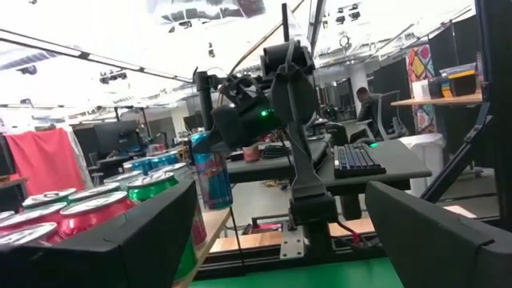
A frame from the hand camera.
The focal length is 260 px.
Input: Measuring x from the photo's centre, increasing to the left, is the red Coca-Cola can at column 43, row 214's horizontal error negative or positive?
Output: positive
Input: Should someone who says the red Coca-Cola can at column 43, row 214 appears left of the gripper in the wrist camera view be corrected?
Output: no
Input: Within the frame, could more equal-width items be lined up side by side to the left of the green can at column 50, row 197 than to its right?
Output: no
